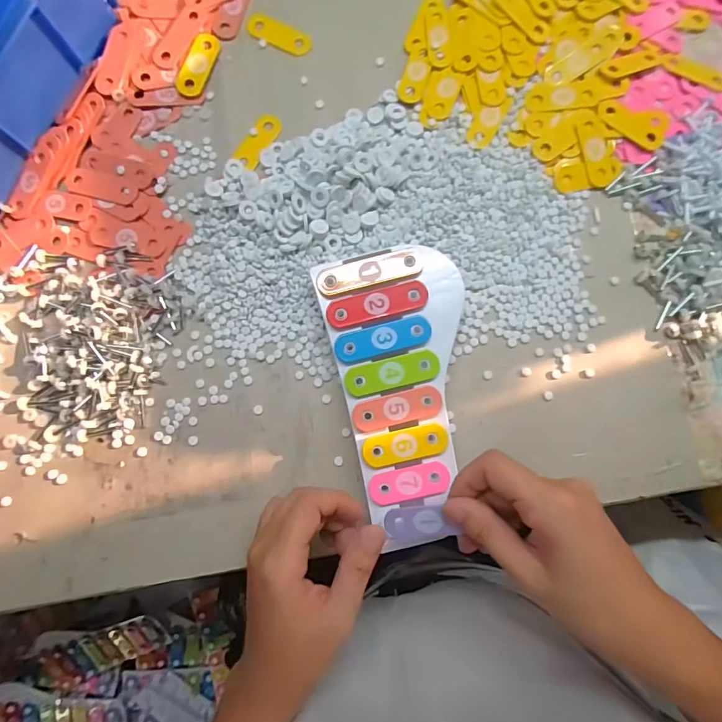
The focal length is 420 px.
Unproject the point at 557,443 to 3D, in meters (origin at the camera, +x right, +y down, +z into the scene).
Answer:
(0.162, 0.068, 0.348)

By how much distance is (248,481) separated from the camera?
0.35 metres

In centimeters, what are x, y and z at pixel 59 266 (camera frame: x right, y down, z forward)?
(-26.7, -8.4, 37.3)

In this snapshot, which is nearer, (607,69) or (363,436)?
(363,436)

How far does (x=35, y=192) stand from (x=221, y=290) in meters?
0.19

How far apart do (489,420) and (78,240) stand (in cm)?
39.2

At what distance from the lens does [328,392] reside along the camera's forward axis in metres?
0.35

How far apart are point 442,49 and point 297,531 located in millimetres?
430

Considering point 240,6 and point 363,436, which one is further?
point 240,6

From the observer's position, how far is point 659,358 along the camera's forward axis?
35.8 cm

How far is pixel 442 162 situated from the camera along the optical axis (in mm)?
376

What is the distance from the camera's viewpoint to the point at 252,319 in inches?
14.37

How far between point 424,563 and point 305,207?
0.35m

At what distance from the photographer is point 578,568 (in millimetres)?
219

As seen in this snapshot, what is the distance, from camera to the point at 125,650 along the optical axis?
0.71m

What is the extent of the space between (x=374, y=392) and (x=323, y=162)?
200 mm

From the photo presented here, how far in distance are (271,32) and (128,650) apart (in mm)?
912

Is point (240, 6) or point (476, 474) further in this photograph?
point (240, 6)

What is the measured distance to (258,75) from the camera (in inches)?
15.53

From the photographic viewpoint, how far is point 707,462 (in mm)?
346

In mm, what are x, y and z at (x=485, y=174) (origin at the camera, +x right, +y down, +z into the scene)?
(111, -166, 375)

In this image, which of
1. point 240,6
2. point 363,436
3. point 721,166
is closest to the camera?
point 363,436

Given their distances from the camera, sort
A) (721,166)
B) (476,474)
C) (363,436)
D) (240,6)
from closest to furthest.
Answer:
(476,474)
(363,436)
(721,166)
(240,6)
